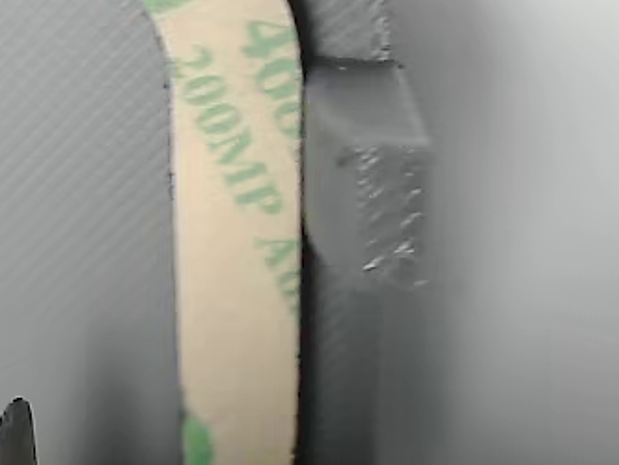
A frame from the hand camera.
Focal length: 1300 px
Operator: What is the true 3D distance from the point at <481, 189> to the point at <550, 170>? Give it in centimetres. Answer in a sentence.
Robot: distance from the point at <481, 189> to the point at <550, 170> is roughly 1.0 cm
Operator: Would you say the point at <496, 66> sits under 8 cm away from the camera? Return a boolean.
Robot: False
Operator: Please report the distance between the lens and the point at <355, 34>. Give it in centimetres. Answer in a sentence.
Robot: The range from the camera to the point at <355, 34> is 11.4 cm.
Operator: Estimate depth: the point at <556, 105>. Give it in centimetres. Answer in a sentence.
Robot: In camera coordinates, the point at <556, 105> has a depth of 16.7 cm.
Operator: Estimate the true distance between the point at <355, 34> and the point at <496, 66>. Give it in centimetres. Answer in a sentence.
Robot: The 3D distance between the point at <355, 34> and the point at <496, 66> comes to 5.5 cm.
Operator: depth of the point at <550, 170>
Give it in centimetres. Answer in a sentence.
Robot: Judging by eye, the point at <550, 170> is 17.1 cm from the camera.
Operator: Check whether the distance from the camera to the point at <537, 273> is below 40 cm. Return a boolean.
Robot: True
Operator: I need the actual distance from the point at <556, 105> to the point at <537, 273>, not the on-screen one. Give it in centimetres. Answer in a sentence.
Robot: As the crow flies, the point at <556, 105> to the point at <537, 273> is 2.5 cm.
